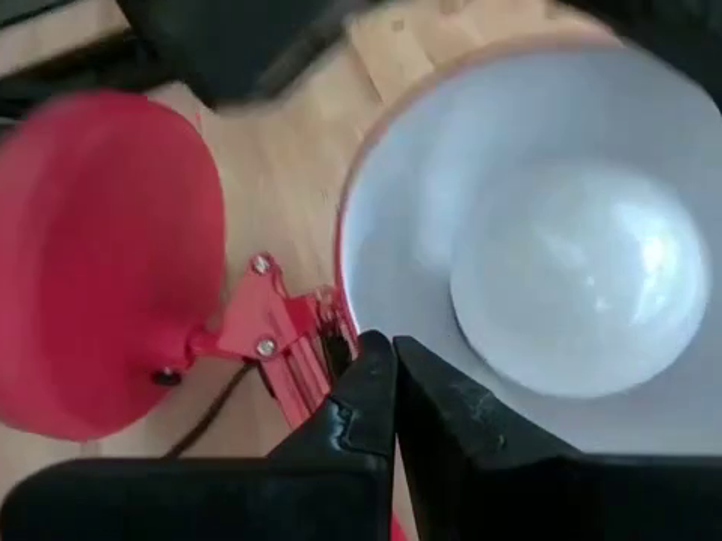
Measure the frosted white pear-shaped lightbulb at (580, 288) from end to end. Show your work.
Real span: about 6.2 cm
Opposite edges: (580, 164), (580, 397)
Span in the image = 397 - 164 = 233 px
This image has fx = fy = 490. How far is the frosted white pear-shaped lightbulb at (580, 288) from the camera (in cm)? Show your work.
Distance = focal length * real span / span in the image = 490 * 6.2 / 233 = 13.0 cm
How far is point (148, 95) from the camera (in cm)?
39.9
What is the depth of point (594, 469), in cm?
3.4
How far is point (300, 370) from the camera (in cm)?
19.5
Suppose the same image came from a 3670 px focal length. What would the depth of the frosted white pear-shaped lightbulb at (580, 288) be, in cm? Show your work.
Distance = focal length * real span / span in the image = 3670 * 6.2 / 233 = 97.7 cm
